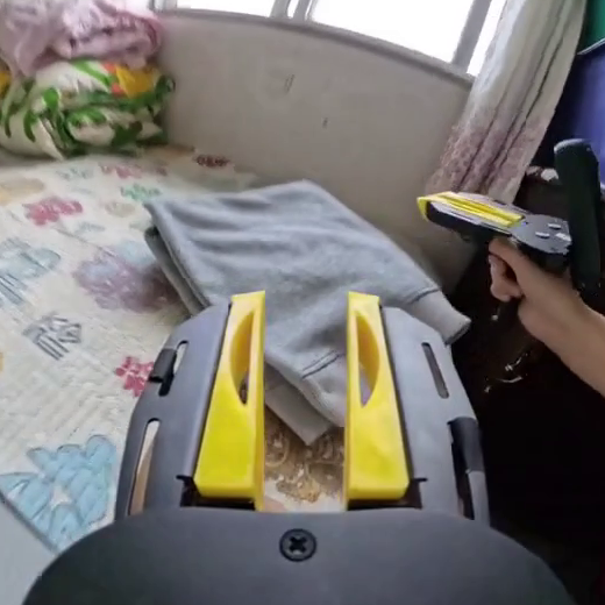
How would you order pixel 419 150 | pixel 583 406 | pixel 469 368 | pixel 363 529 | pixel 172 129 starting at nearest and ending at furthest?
pixel 363 529, pixel 583 406, pixel 469 368, pixel 419 150, pixel 172 129

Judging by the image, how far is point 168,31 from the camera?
913 mm

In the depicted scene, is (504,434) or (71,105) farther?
(71,105)

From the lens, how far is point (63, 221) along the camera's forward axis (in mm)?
489

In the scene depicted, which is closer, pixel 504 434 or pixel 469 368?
pixel 504 434

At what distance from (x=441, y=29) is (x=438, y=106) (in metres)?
0.44

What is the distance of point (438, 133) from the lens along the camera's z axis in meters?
0.85

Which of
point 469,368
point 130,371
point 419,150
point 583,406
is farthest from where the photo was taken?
point 419,150

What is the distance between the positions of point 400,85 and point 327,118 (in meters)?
0.26

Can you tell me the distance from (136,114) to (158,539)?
1.26 meters

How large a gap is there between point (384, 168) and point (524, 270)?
0.85 meters

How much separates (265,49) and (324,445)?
3.797ft

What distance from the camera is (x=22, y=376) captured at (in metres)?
0.24

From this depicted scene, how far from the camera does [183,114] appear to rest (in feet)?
3.57

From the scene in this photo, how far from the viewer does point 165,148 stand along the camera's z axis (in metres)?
1.10

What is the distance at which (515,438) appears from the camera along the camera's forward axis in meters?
0.46

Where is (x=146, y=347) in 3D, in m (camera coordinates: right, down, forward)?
(-0.173, 0.050, 0.335)

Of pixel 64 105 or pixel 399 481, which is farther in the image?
pixel 64 105

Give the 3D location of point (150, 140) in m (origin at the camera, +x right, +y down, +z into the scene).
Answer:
(-0.574, -0.602, 1.057)

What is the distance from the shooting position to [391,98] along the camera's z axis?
2.817ft

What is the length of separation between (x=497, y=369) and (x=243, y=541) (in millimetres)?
598

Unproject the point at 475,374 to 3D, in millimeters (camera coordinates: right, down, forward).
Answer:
(346, 146, 592)

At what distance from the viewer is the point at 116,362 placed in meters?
0.30
